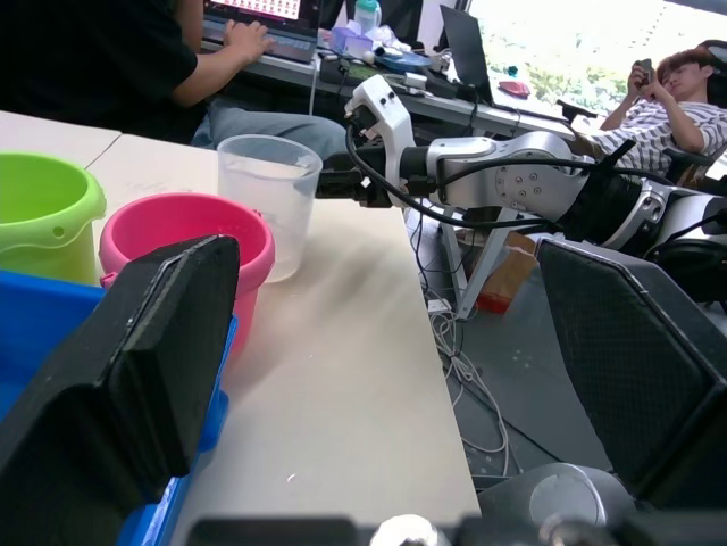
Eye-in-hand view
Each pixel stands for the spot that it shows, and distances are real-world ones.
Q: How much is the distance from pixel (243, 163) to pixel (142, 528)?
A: 11.7 inches
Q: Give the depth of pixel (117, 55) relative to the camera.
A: 33.4 inches
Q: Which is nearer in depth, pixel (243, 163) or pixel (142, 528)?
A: pixel (142, 528)
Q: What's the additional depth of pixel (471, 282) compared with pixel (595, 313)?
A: 51.1 inches
